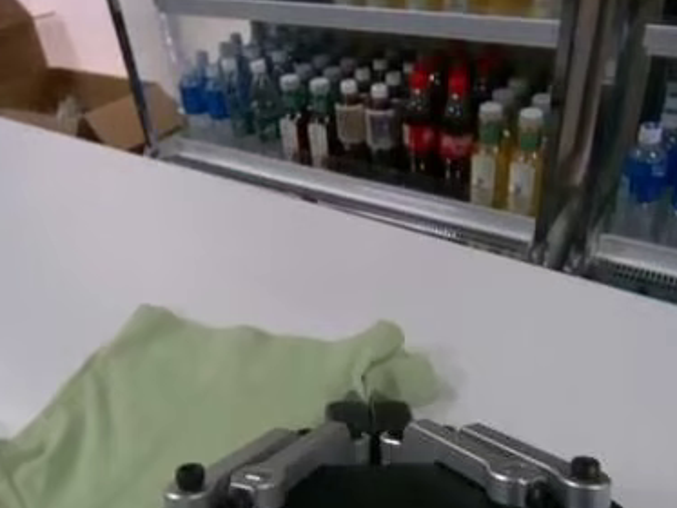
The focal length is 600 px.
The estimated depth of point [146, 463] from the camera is 8.7 in.
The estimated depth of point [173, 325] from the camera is 11.2 in.
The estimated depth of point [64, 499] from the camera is 8.3 in.
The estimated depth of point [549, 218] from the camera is 38.4 in.
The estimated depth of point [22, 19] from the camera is 100.8 in.
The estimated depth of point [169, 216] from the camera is 14.7 in.
